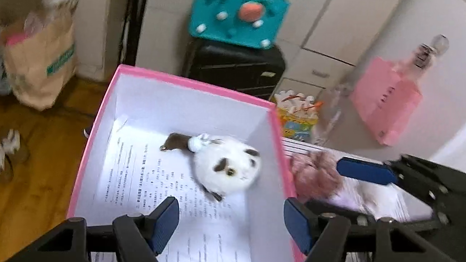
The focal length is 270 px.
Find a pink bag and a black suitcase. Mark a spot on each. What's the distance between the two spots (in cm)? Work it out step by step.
Pink bag: pixel (385, 101), depth: about 94.4 cm
Black suitcase: pixel (236, 65), depth: about 90.0 cm
Gap in the image plane: about 61.4 cm
Depth gap = 94.4 - 90.0 = 4.4 cm
Straight-line distance = sqrt(gap in the image plane^2 + depth gap^2) = sqrt(61.4^2 + 4.4^2) = 61.6 cm
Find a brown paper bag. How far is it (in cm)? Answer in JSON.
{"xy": [42, 61], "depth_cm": 76.2}
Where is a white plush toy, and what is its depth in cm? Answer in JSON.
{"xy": [225, 166], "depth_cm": 31.3}
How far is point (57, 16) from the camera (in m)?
0.776
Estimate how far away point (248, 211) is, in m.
0.350
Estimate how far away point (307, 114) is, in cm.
131.3
